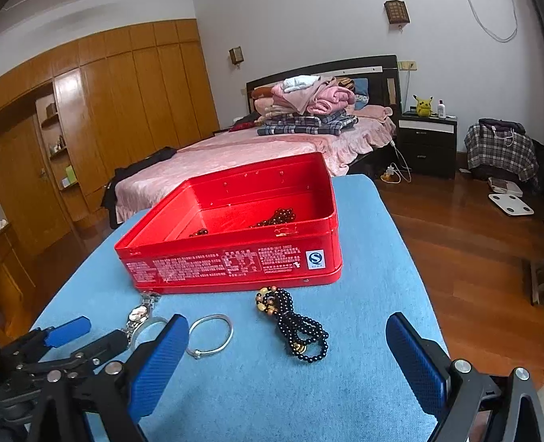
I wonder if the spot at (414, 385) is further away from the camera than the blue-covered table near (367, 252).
No.
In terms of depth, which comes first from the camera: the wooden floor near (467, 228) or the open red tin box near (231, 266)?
Going with the open red tin box.
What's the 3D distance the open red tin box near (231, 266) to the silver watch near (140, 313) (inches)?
4.7 in
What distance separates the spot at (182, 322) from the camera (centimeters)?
It's about 10.1 cm away.
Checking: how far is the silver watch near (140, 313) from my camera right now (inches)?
Somewhere near 8.8 in.
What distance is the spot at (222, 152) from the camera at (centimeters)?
Looks like 128.8 cm.
